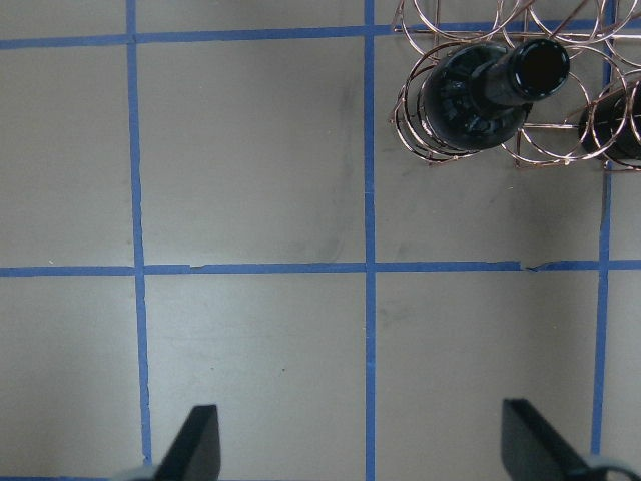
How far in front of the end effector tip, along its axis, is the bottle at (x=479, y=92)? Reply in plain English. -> To be level with the bottle at (x=479, y=92), the gripper must still advance 124 mm.
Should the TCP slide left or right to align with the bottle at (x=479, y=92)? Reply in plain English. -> With respect to the fingers, the bottle at (x=479, y=92) is located on the right.
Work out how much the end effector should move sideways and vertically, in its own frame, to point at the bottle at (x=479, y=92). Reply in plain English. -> In the tool frame, pointing the fingers straight at the bottle at (x=479, y=92) calls for a shift of 80 mm to the right and 135 mm up.
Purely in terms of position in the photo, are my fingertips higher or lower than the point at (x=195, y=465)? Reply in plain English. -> The fingertips are higher in the photo.
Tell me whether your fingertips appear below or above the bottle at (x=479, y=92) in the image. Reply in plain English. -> The fingertips appear below the bottle at (x=479, y=92) in the image.
